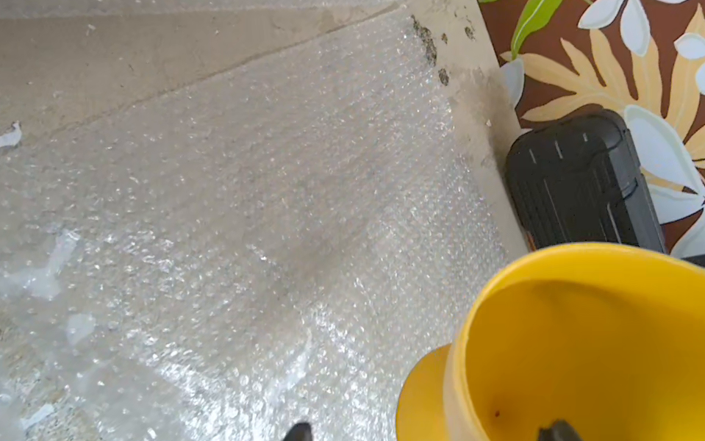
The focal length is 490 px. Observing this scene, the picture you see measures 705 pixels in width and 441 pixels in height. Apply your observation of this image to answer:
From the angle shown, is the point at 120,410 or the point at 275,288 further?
the point at 275,288

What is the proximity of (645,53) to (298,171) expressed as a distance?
462 mm

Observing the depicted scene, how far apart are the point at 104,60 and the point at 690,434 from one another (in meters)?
0.331

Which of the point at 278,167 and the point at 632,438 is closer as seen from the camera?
the point at 632,438

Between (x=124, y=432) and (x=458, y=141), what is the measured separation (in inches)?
15.18

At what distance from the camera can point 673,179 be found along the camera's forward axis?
0.581 metres

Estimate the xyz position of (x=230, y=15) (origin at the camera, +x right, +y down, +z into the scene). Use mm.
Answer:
(-86, -141, 368)

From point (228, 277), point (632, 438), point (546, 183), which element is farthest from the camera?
point (546, 183)

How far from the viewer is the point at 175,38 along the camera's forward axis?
1.113ft

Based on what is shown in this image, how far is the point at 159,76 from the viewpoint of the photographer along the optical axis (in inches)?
12.93

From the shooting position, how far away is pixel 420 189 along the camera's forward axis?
0.478m

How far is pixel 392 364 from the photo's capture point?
42.3 cm

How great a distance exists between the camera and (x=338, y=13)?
17.39 inches

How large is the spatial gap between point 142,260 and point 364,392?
0.621ft

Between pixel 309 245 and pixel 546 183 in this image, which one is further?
pixel 546 183

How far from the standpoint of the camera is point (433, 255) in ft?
1.571

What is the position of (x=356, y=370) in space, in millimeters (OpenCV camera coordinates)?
(6, 106, 398)

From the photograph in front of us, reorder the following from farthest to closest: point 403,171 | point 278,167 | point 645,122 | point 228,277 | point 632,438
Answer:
point 645,122 > point 403,171 > point 278,167 > point 228,277 > point 632,438

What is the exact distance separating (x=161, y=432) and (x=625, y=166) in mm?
459

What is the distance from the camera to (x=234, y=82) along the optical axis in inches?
14.27

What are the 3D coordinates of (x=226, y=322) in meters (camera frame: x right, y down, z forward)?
(-0.076, 0.058, 0.335)

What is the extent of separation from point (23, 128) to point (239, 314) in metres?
0.152

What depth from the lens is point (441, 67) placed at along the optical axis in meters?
0.534
